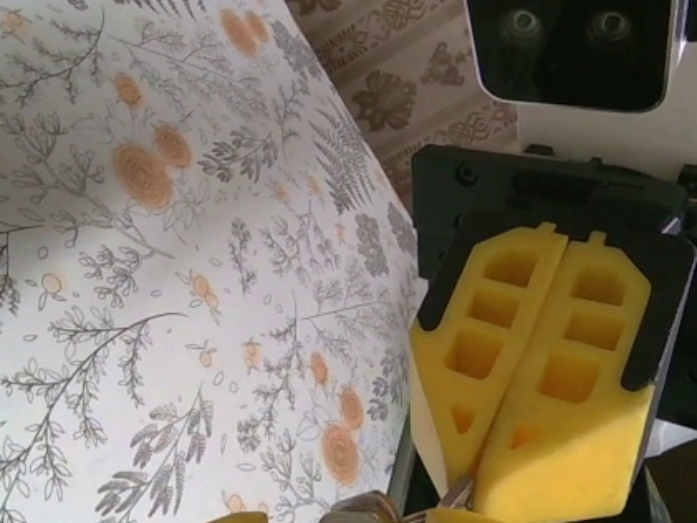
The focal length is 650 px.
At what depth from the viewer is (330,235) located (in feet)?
1.68

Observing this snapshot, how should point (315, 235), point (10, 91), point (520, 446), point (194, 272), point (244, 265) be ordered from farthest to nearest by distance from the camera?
point (315, 235), point (244, 265), point (194, 272), point (10, 91), point (520, 446)

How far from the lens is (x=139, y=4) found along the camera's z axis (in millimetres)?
411

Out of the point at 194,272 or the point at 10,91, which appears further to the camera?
the point at 194,272

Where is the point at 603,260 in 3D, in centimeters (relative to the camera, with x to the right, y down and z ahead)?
(5.5, 0.0, 13.9)

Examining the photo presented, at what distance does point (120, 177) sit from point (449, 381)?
24.9 centimetres

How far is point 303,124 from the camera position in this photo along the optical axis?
0.55 m

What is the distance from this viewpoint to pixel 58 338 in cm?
25.7

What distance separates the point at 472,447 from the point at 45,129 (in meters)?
0.26

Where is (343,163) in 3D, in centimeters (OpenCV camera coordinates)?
(-0.5, -8.9, 59.6)

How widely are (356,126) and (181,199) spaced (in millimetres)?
333

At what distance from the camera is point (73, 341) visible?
0.26 metres

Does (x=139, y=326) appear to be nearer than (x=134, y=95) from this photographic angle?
Yes

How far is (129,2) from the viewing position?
40.3 centimetres

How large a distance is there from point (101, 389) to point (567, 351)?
0.20 meters

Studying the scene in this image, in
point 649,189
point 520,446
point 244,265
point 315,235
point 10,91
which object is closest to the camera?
point 520,446

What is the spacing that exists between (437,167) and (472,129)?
546 mm

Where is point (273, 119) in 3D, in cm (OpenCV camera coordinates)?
(-5.8, -10.9, 50.8)

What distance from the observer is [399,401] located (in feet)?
1.63

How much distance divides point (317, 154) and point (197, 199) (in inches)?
7.48

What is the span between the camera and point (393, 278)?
58.9 cm

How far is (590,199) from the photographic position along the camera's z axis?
0.497 ft

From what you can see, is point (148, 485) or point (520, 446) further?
point (148, 485)
